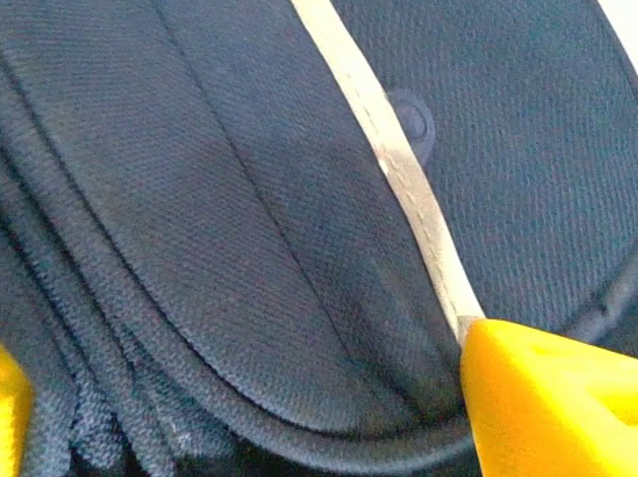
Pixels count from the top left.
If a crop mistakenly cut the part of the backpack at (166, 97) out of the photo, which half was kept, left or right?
right
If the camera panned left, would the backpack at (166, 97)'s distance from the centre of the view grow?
no
